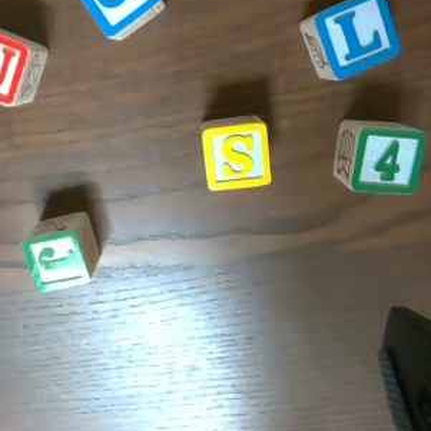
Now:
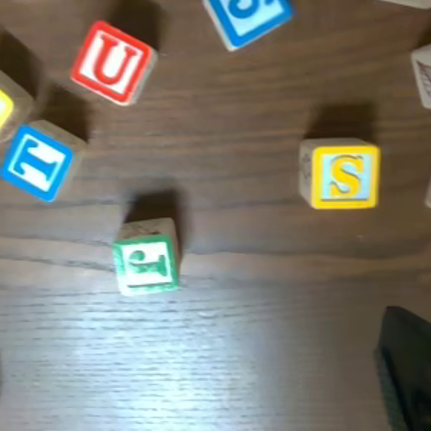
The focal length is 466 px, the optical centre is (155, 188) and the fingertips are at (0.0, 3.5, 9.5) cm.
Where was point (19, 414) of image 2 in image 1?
out of view
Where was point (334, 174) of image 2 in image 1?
[225, 154]
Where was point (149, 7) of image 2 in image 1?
[34, 4]
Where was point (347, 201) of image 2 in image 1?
[242, 180]
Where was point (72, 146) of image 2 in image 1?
out of view
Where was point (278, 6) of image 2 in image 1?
out of view
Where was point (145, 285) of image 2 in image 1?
[59, 281]
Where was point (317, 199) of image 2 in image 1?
[212, 181]
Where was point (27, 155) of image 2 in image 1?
out of view
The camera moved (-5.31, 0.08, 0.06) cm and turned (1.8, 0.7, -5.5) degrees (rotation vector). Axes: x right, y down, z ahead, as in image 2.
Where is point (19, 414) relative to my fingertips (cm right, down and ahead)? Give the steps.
Same point in image 1: out of view, so can't triangulate
Depth by eye ≈ 30.2 cm
Right of the camera ≈ -8.9 cm
Down from the camera ≈ 14.8 cm
Offset = (right, down, depth) − fingertips = (-8.9, 14.8, 30.2) − (0.0, 3.5, 9.5) = (-8.9, 11.3, 20.7) cm
If I closed now, would that point be between the fingertips? no
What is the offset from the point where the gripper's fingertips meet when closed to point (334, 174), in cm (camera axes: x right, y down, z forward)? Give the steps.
Same point in image 1: (225, 154)
Lens distortion: small
Without the rotation = (225, 154) rotated by (-1.8, -0.7, 5.5) degrees = (221, 175)
Parallax in x = 221 − 334 = -113 px
Pixels from centre = 221 − 155 = 66 px
Depth = (focal length × move right − pixels from centre × move ahead) / parallax = (466 × (-5.31) − 66 × 0.06) / (-113) = (-2474.46 − 3.96) / (-113) = -2478.42 / (-113) = 21.9 cm
Right of the camera = (x − centre x) × depth / focal length = (334 − 155) × 21.9 / 466 = 8.4 cm
Down from the camera = (y − centre y) × depth / focal length = (174 − 188) × 21.9 / 466 = -0.7 cm
Offset = (right, down, depth) − fingertips = (8.4, -0.7, 21.9) − (0.0, 3.5, 9.5) = (8.4, -4.2, 12.4) cm
If I closed now, would that point be between the fingertips? no
